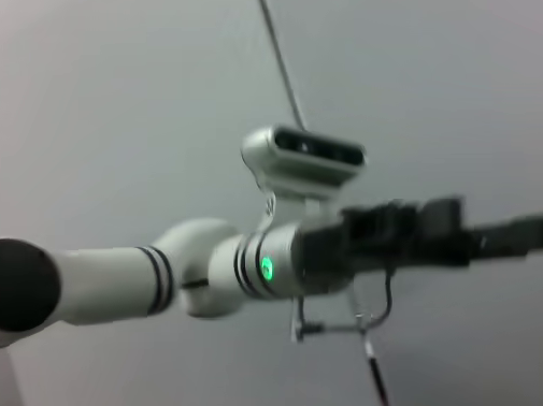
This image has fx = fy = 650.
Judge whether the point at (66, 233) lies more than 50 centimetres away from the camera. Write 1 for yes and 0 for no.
1

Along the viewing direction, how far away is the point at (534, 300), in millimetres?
680 millimetres

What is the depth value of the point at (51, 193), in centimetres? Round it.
72 centimetres

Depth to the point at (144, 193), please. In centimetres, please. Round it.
71 centimetres

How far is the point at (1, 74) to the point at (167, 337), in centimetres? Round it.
34 centimetres

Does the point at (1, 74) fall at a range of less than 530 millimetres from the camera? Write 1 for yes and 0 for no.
0

